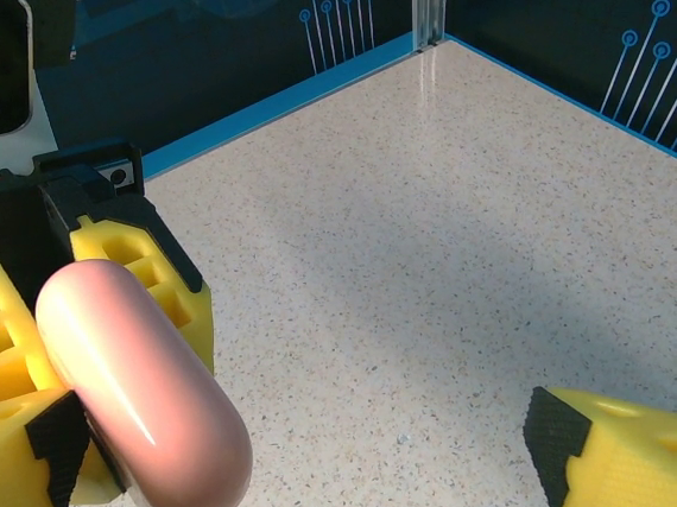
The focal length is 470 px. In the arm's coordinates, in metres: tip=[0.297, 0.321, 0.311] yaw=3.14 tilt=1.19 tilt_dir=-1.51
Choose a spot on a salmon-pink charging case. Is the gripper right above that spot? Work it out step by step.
Salmon-pink charging case: at (176, 436)
Going straight down, the gripper lands: below the picture
Offset right in the picture ≈ -0.019 m
Offset up in the picture ≈ -0.008 m, ignoring height (the point only appears above the landing spot because of the viewpoint)
Picture right, in the arm's axes = (cos(yaw), sin(yaw)) = (cos(3.14), sin(3.14)) = (-1.000, 0.002)
Picture up, in the arm's axes = (-sin(yaw), cos(yaw)) = (-0.002, -1.000)
Move = offset right * picture right + offset up * picture up = -0.019 * (-1.000, 0.002) + (-0.008) * (-0.002, -1.000) = (0.019, 0.008) m
Target = tip + move = (0.297, 0.321) + (0.019, 0.008) = (0.316, 0.329) m
Distance to move = sqrt(0.019^2 + 0.008^2) = 0.021 m
Lined up (within 0.02 m)? 0.021 >= 0.02, so no
